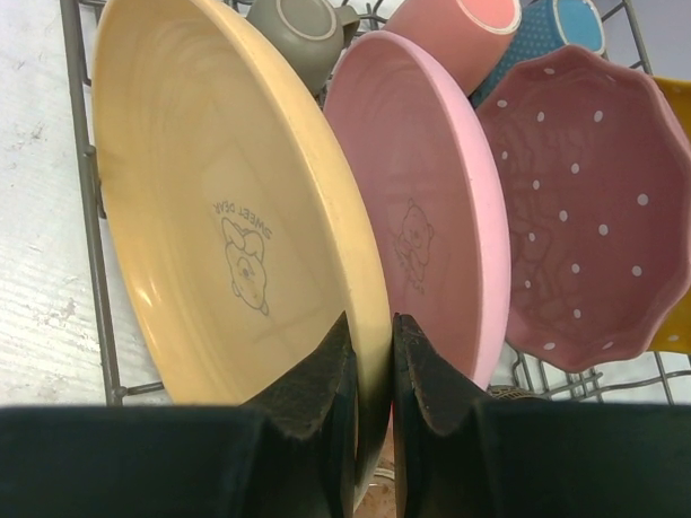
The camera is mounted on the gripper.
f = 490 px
Euclidean the spot at pixel [243, 255]–the spot at pixel [505, 284] (millimeters) ... 103
camera-to-spot at pixel [654, 316] distance (millimeters) ... 239
nearest pick (the spot at pixel [505, 284], the spot at pixel [243, 255]) ... spot at pixel [505, 284]
the spot at pixel [647, 80] distance to camera (millimeters) ... 224
further back: the spot at pixel [390, 342] or the spot at pixel [644, 42] ... spot at pixel [644, 42]
depth of the spot at pixel [645, 199] (millimeters) ... 245
distance between the spot at pixel [645, 199] and the spot at pixel [390, 342] (millimeters) ... 200
Euclidean distance the spot at pixel [644, 42] to the spot at pixel [647, 80] (millimeters) ... 275
